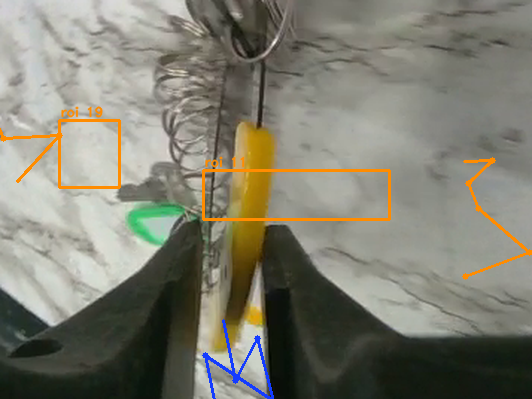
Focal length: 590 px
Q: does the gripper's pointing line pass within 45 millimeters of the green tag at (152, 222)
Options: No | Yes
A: No
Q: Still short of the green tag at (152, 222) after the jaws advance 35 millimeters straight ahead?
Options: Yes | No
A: Yes
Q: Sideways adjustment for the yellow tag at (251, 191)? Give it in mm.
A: 5 millimeters to the right
